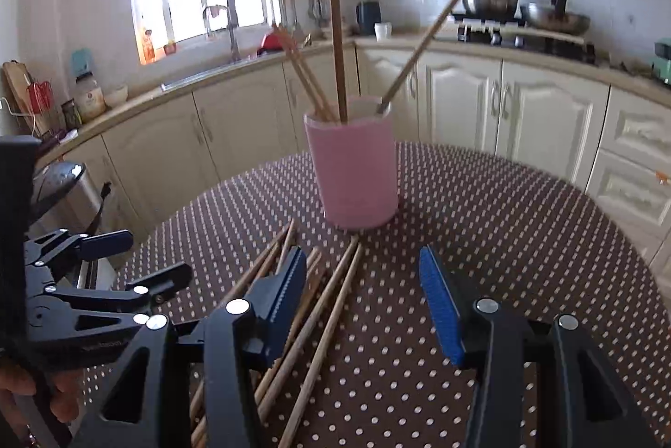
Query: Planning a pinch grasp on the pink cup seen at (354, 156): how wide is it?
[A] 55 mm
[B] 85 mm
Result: [B] 85 mm
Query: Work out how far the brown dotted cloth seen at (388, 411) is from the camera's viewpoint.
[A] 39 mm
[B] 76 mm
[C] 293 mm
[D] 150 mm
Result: [D] 150 mm
